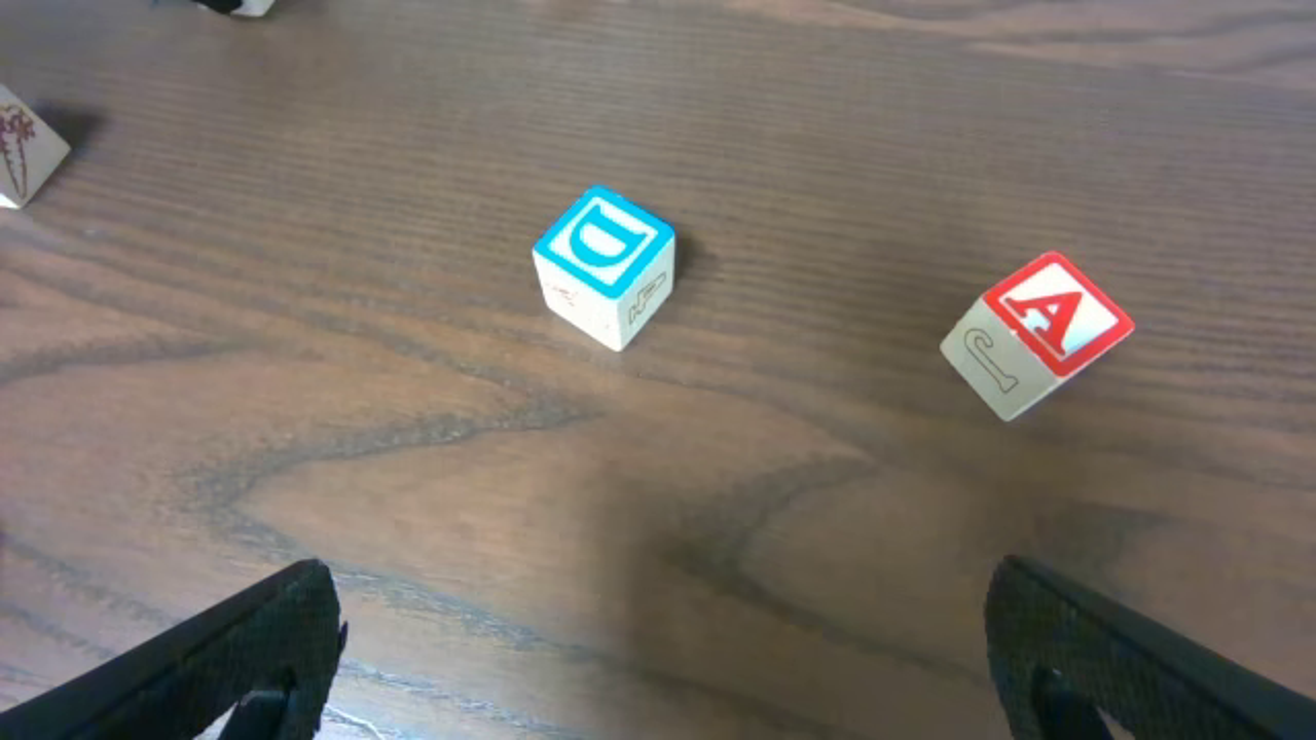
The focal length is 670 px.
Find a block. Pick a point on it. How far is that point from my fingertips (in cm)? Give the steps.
Where the fingertips would meet: at (650, 612), depth: about 9.5 cm
Block: at (1043, 321), depth: about 17.2 cm
Ahead = object depth - fingertip depth = 17.2 - 9.5 = 7.7 cm
Right of the fingertips: about 10.2 cm
Down from the fingertips: about -4.7 cm
Total distance = sqrt(ahead^2 + right^2 + down^2) = sqrt(7.7^2 + 10.2^2 + (-4.7)^2) = 13.6 cm
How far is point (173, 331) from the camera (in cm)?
20.4
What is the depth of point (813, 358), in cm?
19.8
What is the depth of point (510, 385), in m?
0.20
